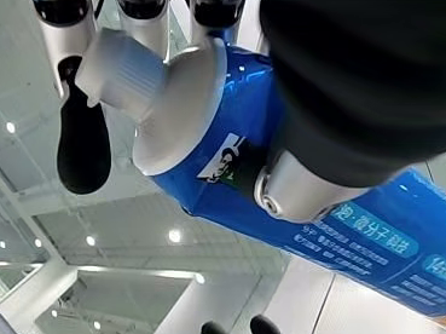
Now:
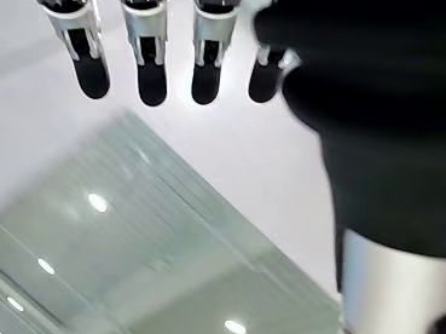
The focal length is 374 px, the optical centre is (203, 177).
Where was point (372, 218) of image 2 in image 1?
on the gripper
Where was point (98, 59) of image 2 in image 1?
moved
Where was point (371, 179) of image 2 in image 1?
on the gripper
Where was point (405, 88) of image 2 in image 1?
on the gripper
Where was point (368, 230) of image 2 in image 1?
on the gripper
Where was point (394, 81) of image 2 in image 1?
on the gripper
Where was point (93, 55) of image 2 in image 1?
moved
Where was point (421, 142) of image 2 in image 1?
on the gripper
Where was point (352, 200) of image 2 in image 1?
on the gripper
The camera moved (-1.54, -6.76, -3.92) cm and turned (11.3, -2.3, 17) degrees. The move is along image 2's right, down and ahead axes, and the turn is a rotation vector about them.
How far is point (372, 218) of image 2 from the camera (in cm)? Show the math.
In image 1: it moves with the camera, so can't triangulate
Estimated depth ≈ 8.3 cm
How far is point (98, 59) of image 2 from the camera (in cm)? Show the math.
In image 1: it moved, so can't triangulate
Estimated depth ≈ 15.6 cm
